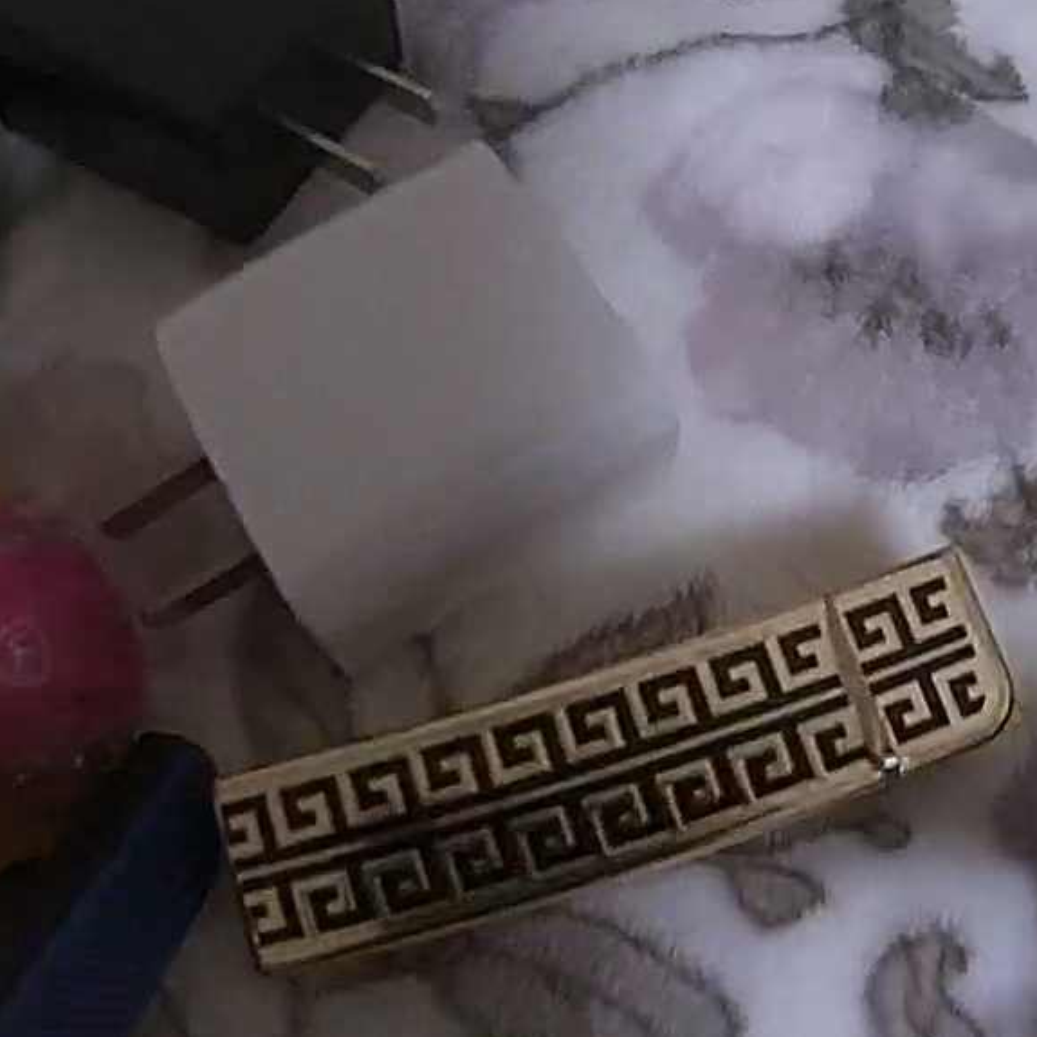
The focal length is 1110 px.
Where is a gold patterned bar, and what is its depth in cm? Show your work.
Pixel: (403, 839)
Opposite edges: (587, 674), (649, 869)
Apparent span = sqrt((649 - 587)**2 + (869 - 674)**2) = 205 px
Physical span ~ 2.0 cm
Distance from the camera = focal length * physical span / apparent span = 1110 * 2.0 / 205 = 10.8 cm
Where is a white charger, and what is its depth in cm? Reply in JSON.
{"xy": [403, 390], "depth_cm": 10.5}
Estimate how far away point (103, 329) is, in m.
0.134
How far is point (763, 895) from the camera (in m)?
0.110
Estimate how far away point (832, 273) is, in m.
0.140
